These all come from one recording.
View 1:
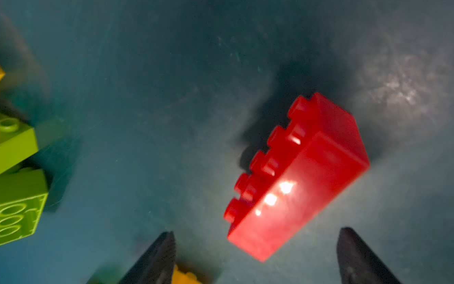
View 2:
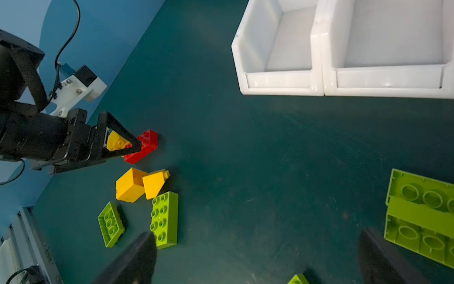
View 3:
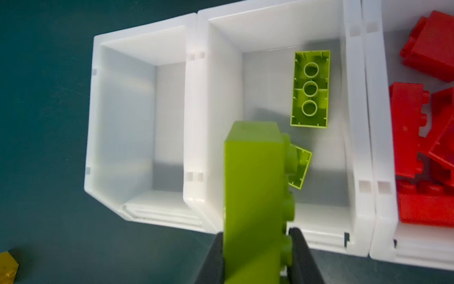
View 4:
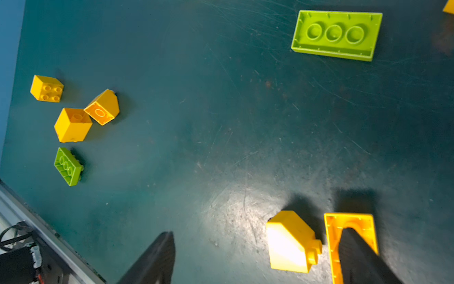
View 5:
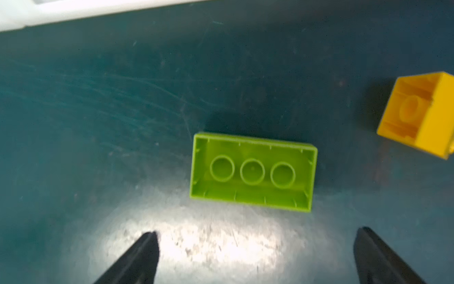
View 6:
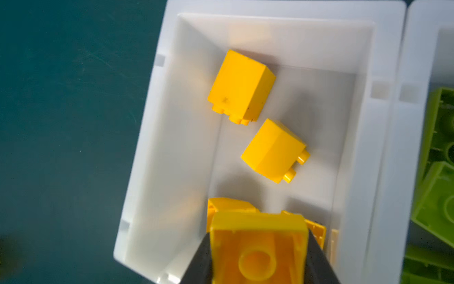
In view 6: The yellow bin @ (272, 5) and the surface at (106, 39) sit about 22.4 cm from each other.
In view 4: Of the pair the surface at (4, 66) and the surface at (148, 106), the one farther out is the surface at (4, 66).
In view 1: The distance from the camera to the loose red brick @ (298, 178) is 7.6 cm.
